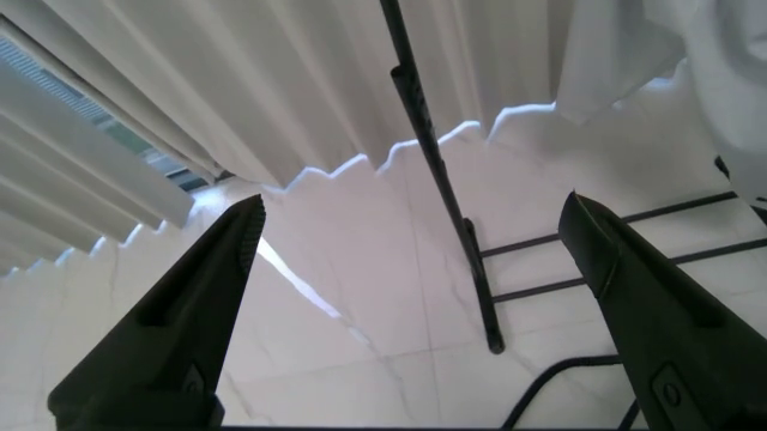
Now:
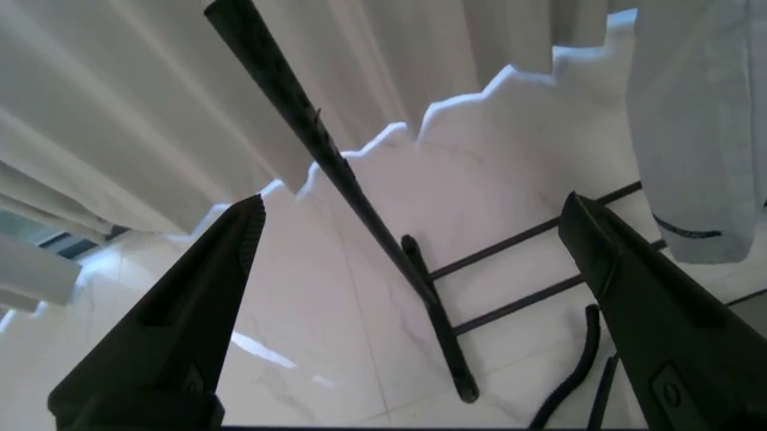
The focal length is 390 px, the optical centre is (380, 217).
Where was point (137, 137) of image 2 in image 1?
[262, 105]
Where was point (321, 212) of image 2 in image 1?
[396, 187]
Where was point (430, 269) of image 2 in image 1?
[481, 249]
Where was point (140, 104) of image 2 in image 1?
[272, 81]
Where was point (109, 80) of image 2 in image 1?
[254, 60]
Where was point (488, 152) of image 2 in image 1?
[548, 159]
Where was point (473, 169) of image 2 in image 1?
[532, 171]
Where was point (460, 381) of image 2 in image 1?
[492, 337]
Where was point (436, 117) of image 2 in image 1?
[507, 121]
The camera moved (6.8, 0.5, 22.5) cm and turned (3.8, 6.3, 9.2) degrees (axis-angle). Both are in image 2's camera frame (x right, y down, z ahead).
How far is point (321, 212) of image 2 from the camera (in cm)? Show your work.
Same point in image 1: (396, 187)
Lens distortion: small
Corrected for the turn = (396, 187) rotated by (-3.8, -6.3, -9.2) degrees = (350, 214)
Disparity in x = 350 - 321 = 29 px
Pixels from centre = 350 - 380 = -30 px
Depth = (focal length × move right - pixels from centre × move ahead) / disparity = (390 × 6.8 - (-30) × 22.5) / 29 = (2652 - (-675)) / 29 = 3327 / 29 = 114.7 cm
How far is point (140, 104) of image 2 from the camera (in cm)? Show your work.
Same point in image 1: (272, 81)
Lens distortion: small
Corrected for the turn = (272, 81) rotated by (-3.8, -6.3, -9.2) degrees = (208, 127)
Disparity in x = 208 - 140 = 68 px
Pixels from centre = 208 - 380 = -172 px
Depth = (focal length × move right - pixels from centre × move ahead) / disparity = (390 × 6.8 - (-172) × 22.5) / 68 = (2652 - (-3870)) / 68 = 6522 / 68 = 95.9 cm
